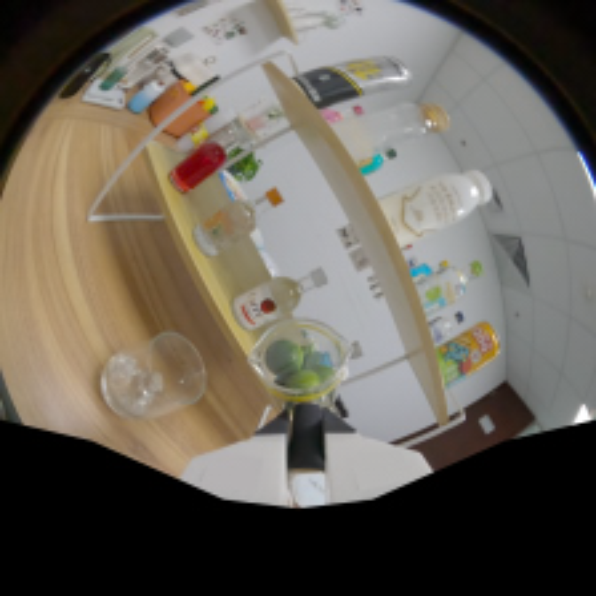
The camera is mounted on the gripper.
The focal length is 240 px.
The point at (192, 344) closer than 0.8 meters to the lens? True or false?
true
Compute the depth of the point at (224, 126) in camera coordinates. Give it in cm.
~53.4 centimeters
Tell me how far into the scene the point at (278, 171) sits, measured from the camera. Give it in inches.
~73.1 inches
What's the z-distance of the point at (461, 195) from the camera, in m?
~0.167 meters
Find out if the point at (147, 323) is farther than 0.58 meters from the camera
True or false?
false
